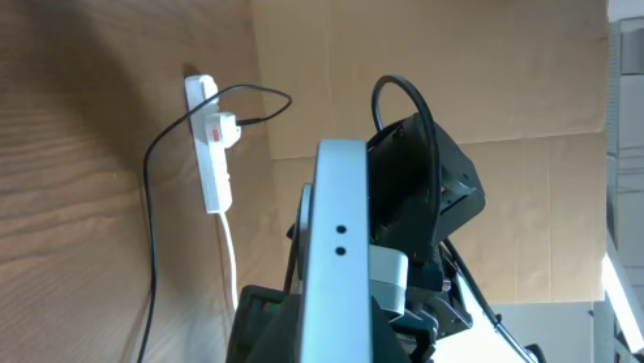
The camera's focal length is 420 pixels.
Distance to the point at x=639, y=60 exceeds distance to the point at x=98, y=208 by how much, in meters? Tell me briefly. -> 2.463m, approximately.
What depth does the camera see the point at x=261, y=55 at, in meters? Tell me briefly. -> About 1.015m.
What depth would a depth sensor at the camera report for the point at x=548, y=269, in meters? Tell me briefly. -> 1.023m from the camera.
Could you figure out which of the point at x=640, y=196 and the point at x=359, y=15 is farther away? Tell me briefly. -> The point at x=640, y=196.
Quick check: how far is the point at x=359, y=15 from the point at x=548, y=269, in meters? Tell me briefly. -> It comes to 0.756m.
